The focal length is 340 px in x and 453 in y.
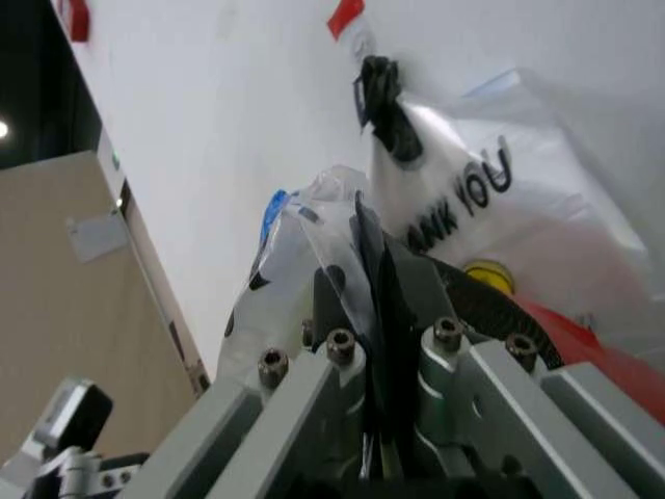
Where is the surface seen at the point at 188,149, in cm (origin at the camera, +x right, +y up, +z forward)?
(-31.3, 17.3, 75.8)

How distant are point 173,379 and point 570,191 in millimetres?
2219

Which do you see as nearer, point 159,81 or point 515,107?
point 515,107

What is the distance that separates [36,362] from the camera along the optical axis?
1.70 metres

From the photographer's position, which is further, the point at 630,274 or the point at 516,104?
the point at 516,104

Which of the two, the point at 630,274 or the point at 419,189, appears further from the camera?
the point at 419,189

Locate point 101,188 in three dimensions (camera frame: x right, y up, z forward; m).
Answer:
(-1.485, 0.311, 2.203)

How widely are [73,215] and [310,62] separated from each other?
7.063ft

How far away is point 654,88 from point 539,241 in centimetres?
13.3

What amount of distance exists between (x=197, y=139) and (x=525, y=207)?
2.107 feet

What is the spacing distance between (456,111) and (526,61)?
7.5 centimetres

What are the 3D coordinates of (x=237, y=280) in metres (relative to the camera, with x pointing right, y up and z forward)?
(-0.203, -0.047, 0.757)

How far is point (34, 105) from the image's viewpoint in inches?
144.36

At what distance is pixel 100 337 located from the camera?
190.4 cm

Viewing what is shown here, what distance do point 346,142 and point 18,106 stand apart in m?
4.60

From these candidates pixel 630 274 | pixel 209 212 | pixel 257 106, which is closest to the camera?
pixel 630 274

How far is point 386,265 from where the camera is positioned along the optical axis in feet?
0.40

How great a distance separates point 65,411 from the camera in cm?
26.8

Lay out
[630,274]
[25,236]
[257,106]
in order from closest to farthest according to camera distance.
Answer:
[630,274]
[257,106]
[25,236]

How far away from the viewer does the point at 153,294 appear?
2.18 m

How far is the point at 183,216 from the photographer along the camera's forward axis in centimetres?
83.7

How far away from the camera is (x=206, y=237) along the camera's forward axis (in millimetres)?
797

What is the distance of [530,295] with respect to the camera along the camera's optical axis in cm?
34.3
